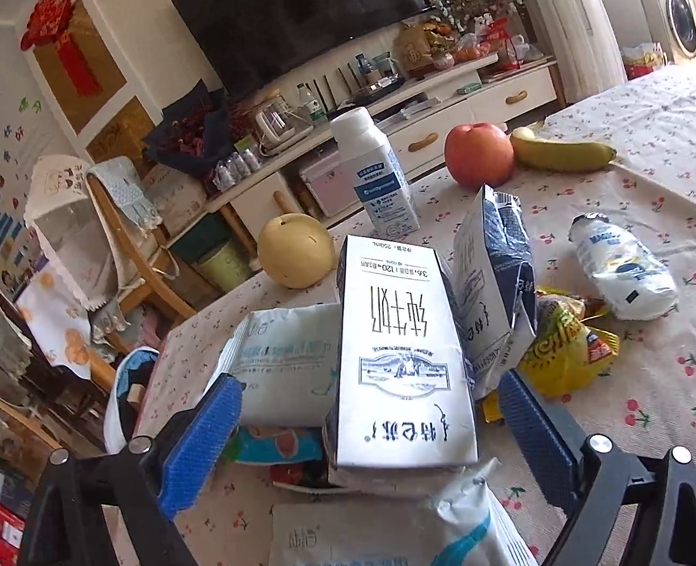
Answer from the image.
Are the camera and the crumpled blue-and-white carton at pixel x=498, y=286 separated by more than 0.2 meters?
Nope.
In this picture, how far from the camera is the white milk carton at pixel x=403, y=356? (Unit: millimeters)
132 millimeters.
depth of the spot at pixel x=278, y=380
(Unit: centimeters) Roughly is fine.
18 centimeters.
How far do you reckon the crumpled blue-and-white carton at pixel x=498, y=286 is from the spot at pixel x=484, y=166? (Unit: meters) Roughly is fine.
0.21 meters.
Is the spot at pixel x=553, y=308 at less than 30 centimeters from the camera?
Yep.
